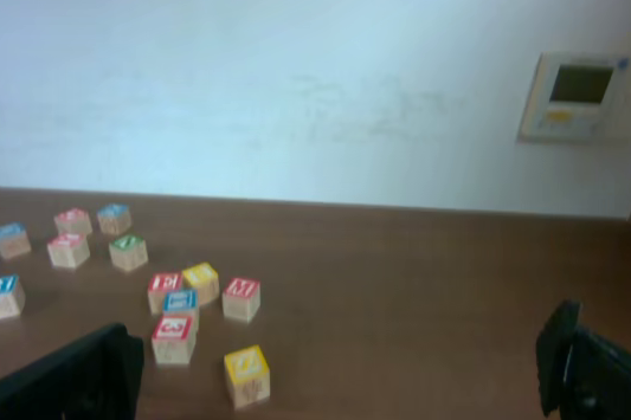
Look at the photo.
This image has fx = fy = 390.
Is the red-lettered block at x=243, y=290's width under 70 mm?
yes

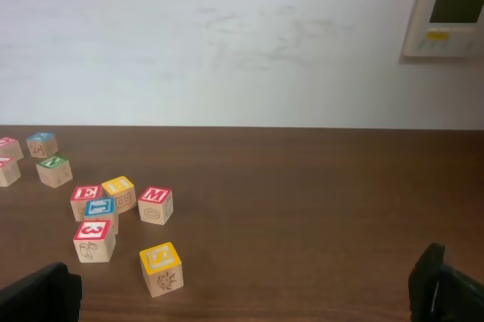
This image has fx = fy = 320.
Is the yellow block at x=159, y=256's width under 61 mm?
yes

